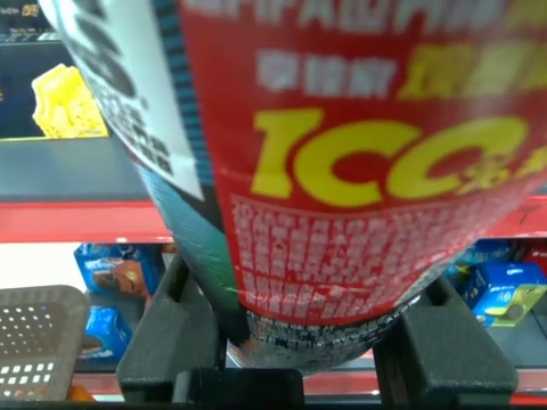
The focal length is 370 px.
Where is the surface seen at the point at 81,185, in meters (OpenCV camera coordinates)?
(-0.180, -0.019, 0.350)

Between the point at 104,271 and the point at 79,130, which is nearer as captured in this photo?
the point at 79,130

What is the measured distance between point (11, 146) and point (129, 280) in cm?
33.3

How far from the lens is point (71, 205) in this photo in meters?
0.34

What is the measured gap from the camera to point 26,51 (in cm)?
33.5

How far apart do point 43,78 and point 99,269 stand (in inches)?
15.27

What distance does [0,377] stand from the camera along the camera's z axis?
33.5 centimetres

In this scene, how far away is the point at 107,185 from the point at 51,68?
119 millimetres

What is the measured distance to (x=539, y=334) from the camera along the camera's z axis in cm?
67.0

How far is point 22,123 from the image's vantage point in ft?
1.26

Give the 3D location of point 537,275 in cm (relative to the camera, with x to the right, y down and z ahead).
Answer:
(43.3, 11.5, 63.2)

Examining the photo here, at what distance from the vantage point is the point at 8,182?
351 millimetres

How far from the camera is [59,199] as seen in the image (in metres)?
0.34

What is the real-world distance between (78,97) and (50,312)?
20.4 cm

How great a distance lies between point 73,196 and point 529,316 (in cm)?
76.1

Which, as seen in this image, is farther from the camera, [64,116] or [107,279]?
[107,279]

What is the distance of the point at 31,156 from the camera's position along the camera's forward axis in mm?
379

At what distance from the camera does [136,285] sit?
667mm

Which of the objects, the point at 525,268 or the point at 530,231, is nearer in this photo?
the point at 530,231

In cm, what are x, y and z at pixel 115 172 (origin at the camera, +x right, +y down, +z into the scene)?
(-15.2, -3.2, 36.3)

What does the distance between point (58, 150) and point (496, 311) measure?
0.70m
